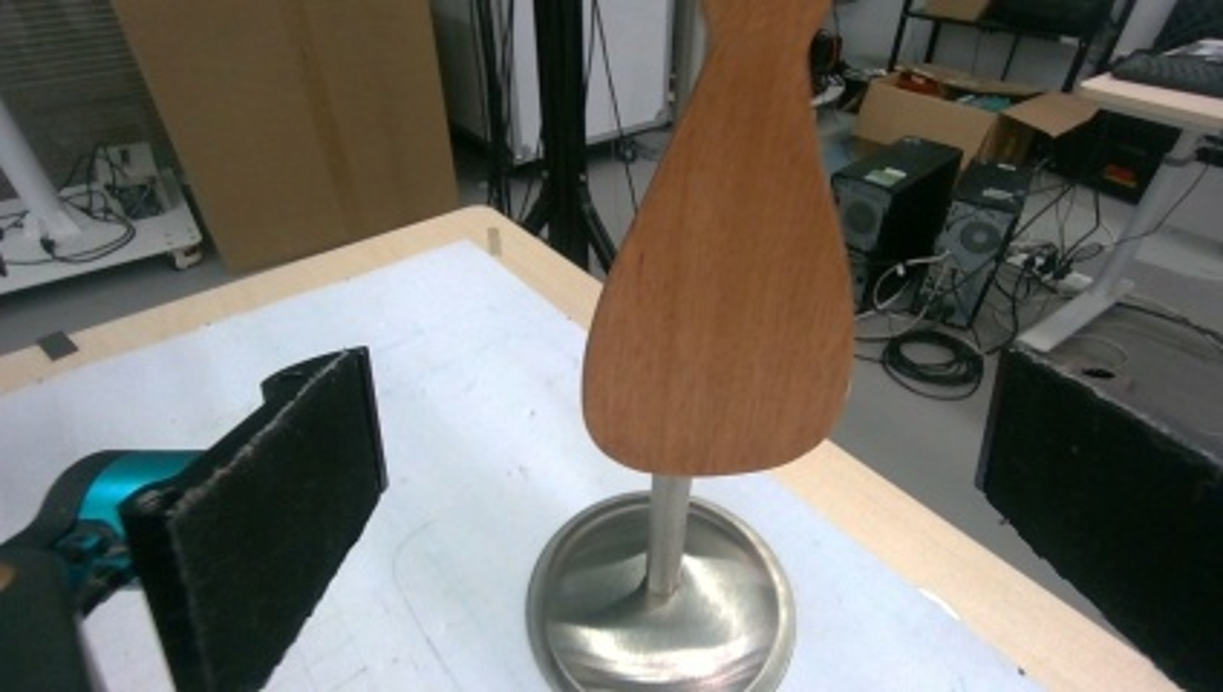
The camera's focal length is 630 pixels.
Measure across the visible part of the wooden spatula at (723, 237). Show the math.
Real size ~ 5.1 cm
Opposite edges: (627, 237), (840, 237)
Apparent size = 840 - 627 = 213 px
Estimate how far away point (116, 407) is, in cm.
47.8
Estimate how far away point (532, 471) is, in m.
0.427
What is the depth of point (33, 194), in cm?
175.7
